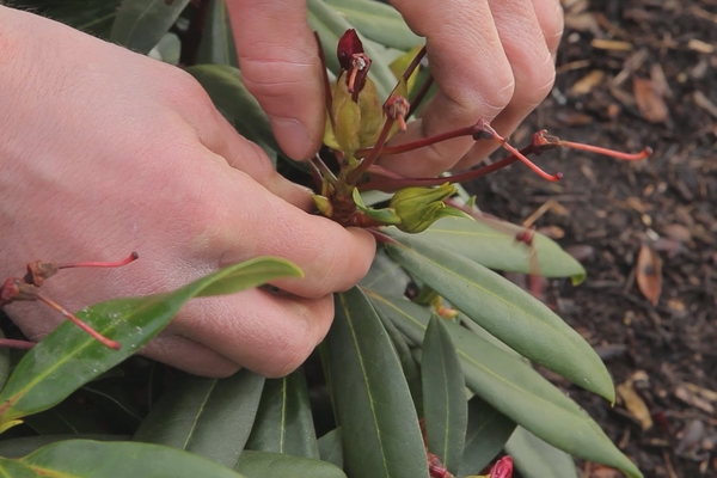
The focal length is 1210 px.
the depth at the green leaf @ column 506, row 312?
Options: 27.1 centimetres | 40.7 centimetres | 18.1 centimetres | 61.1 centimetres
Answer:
40.7 centimetres
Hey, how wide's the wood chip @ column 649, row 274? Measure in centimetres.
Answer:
1.5 centimetres
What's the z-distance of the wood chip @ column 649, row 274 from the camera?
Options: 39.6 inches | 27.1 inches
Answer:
27.1 inches
